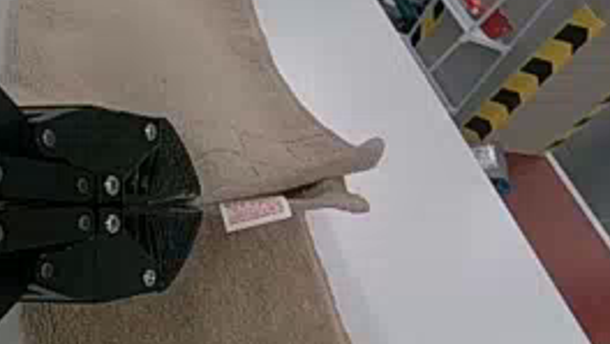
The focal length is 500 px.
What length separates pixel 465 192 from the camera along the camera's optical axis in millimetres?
492

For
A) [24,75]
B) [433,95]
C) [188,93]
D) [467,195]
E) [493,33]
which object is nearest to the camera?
[24,75]

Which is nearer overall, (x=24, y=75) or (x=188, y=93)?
(x=24, y=75)

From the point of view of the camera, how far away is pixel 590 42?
80.83 inches

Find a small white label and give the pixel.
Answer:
[255,211]

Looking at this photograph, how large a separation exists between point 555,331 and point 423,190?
0.175m

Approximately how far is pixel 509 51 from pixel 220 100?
2142 millimetres

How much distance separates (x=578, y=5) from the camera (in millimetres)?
1982

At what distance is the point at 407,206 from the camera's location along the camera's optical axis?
0.431 metres

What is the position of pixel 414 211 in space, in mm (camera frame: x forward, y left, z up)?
(433, -97, -35)

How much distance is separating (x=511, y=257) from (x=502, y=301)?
64mm

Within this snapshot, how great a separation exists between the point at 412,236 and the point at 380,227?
0.033 metres

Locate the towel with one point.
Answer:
(204, 312)

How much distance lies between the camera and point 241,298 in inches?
11.04

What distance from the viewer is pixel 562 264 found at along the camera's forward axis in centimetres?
220.4

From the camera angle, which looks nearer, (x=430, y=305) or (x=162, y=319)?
(x=162, y=319)

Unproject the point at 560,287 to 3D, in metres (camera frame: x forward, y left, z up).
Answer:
(2.063, -1.124, -0.508)

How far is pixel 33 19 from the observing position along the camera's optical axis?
13.31 inches

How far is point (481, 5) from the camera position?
84.15 inches
